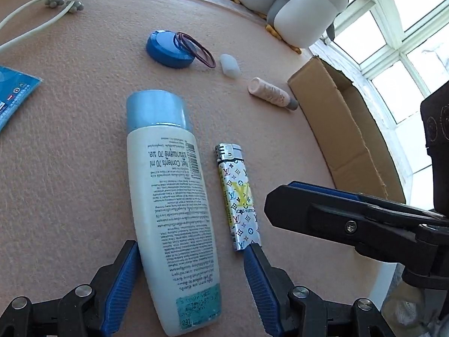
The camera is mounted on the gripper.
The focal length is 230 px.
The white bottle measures forty-two millimetres across.
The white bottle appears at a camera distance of one hundred fifteen millimetres.
